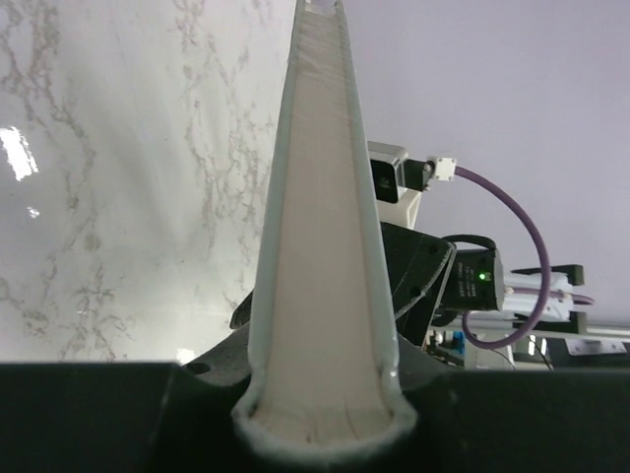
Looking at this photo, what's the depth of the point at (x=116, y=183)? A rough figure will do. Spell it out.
two hundred eighty-eight millimetres
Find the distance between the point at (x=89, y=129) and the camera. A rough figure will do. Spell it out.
two hundred sixty-five millimetres
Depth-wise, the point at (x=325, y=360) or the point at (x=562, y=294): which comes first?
the point at (x=325, y=360)
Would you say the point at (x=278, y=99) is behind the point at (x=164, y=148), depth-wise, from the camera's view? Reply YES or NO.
YES
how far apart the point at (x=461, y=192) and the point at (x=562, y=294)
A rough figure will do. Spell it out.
three hundred fifty millimetres
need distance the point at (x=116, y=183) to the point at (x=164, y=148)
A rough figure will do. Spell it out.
sixty-five millimetres
